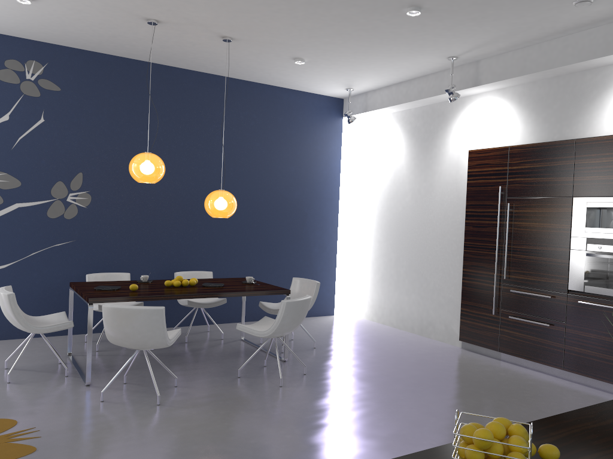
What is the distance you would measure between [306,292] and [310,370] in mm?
1271

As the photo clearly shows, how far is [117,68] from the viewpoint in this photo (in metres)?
6.68

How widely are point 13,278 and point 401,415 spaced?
4.67 metres

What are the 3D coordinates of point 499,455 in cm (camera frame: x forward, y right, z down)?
(142, 52, 61)

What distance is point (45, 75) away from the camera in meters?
6.25

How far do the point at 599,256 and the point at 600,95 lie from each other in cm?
162

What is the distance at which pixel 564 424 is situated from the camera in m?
1.96

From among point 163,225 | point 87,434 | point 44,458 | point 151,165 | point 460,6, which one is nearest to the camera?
point 44,458

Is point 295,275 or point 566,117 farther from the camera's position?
point 295,275

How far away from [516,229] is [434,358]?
5.77ft

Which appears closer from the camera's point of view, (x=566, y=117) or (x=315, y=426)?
(x=315, y=426)

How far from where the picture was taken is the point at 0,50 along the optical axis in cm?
601

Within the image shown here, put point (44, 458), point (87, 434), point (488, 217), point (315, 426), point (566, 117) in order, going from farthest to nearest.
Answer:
1. point (488, 217)
2. point (566, 117)
3. point (315, 426)
4. point (87, 434)
5. point (44, 458)

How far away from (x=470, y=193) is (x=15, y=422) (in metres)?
5.30

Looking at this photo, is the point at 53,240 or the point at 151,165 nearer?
the point at 151,165

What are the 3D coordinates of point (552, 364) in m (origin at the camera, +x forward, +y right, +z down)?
(5.60, 2.60, 1.42)

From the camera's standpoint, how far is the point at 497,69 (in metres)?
6.01

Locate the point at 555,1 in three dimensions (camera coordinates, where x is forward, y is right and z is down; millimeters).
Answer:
(4511, 2119, -1941)

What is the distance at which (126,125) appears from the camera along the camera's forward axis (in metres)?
6.76

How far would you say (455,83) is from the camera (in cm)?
653

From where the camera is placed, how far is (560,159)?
5.59m

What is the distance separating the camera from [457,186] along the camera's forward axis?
6.85 m

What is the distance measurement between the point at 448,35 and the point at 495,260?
8.56ft
